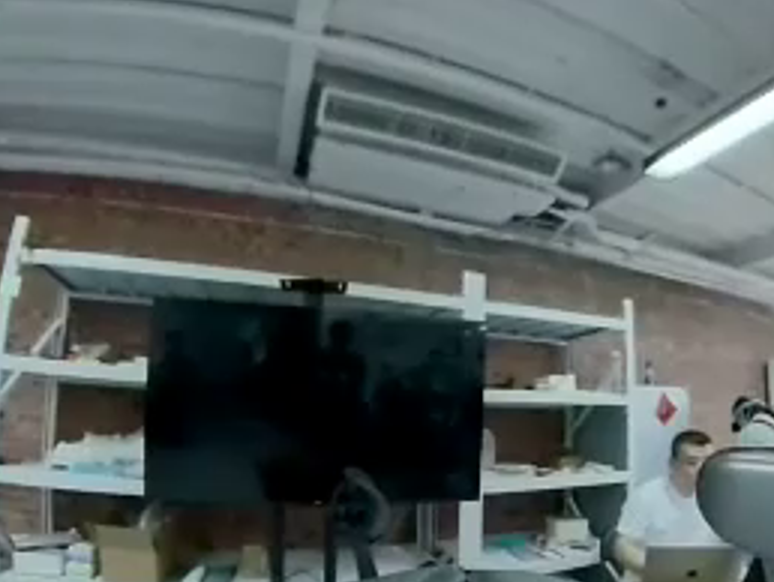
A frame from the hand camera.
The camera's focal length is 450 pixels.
What's your best estimate of how long the dark screen at pixel <310, 403> is? In meters, please.
Answer: 1.20 m
What is the depth value of the dark screen at pixel <310, 403>? In meters, please.
Answer: 1.53 m
Measure the width of the dark screen at pixel <310, 403> from the image. In meters, please.
Answer: 0.74 m
